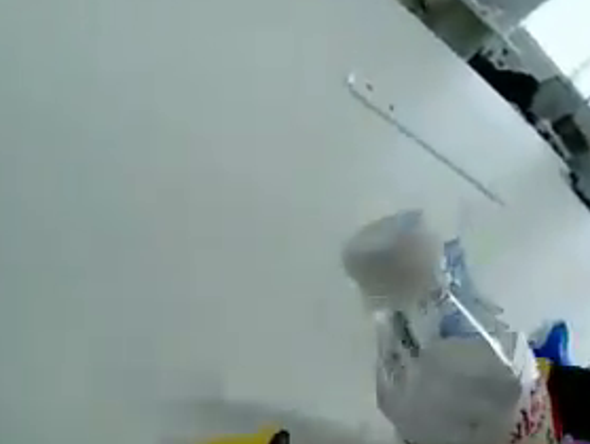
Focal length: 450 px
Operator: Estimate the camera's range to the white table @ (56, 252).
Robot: 176 mm
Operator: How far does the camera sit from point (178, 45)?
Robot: 314 mm
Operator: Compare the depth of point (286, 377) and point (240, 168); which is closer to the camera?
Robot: point (286, 377)
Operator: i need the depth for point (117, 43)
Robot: 273 mm
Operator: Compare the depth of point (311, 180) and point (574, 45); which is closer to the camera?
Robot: point (311, 180)
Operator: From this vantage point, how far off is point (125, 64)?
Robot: 266 mm
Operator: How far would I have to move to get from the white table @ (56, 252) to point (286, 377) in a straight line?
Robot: 122 mm
